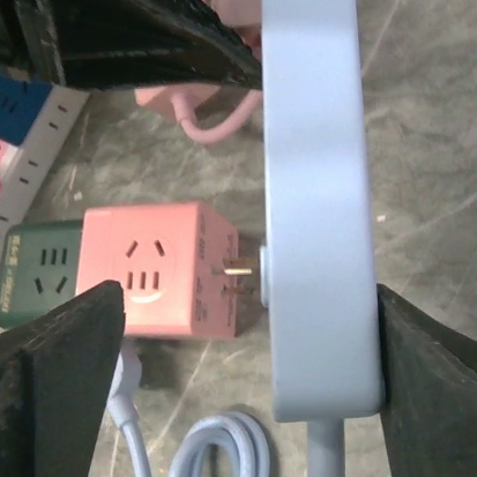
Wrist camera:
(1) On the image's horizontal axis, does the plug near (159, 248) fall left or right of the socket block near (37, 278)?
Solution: right
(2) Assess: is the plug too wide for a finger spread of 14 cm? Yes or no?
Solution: no
